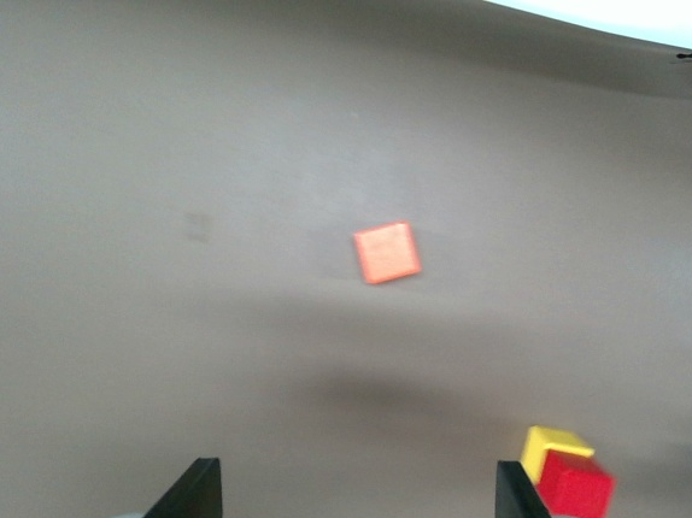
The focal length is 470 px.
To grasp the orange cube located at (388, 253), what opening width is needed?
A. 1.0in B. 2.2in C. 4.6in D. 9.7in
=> B. 2.2in
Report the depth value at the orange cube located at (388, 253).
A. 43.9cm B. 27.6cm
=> A. 43.9cm
